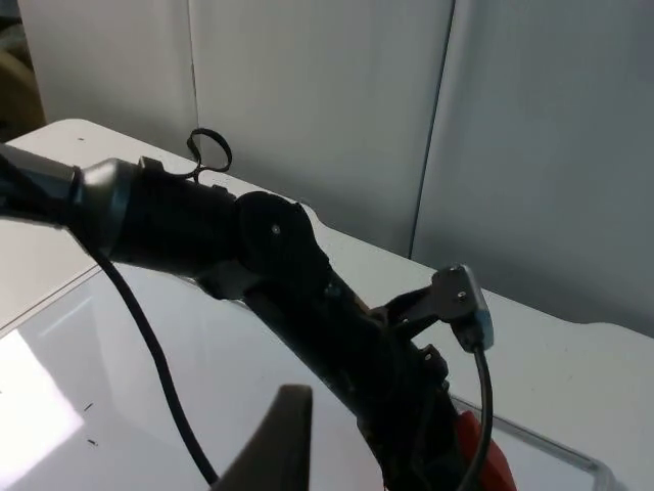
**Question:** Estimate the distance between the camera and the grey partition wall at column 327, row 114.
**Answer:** approximately 84.2 centimetres

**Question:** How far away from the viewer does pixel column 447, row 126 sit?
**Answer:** approximately 75.3 centimetres

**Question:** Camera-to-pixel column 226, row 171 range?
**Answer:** approximately 101.2 centimetres

